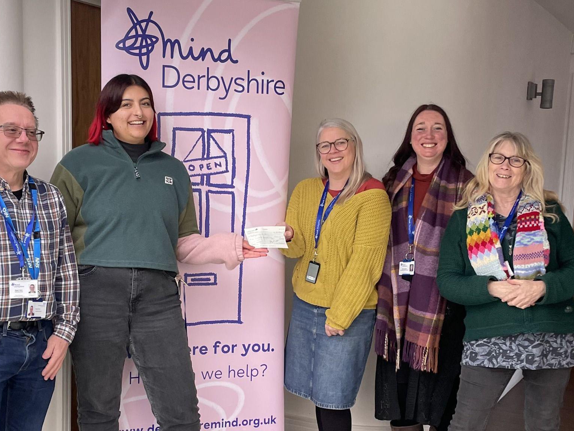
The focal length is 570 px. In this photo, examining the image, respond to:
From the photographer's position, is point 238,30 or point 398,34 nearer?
point 238,30

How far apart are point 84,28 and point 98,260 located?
1.49 meters

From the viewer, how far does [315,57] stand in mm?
3270

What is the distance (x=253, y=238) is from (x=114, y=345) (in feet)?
2.18

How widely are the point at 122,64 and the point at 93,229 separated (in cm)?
74

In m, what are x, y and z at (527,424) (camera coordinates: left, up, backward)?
(-0.91, -0.79, -2.19)

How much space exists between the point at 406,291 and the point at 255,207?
75cm

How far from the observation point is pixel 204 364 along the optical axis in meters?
2.49

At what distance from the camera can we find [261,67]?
251cm

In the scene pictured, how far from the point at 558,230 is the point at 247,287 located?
4.18ft

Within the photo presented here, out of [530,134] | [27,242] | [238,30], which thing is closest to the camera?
[27,242]

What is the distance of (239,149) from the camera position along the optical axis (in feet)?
8.15

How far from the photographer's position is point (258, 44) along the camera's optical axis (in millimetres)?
2495

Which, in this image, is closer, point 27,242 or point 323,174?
point 27,242

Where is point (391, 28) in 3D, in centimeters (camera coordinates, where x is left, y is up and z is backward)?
(-58, 103, -316)

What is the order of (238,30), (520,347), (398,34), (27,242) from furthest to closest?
1. (398,34)
2. (238,30)
3. (520,347)
4. (27,242)

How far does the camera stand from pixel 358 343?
2.37 m

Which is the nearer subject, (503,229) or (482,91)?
(503,229)

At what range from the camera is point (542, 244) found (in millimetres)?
2094

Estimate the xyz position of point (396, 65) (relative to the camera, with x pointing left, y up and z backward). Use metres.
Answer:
(-0.61, 0.83, -3.18)

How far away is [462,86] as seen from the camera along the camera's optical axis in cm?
334

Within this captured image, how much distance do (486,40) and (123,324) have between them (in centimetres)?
277

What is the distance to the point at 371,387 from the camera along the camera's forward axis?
319 cm
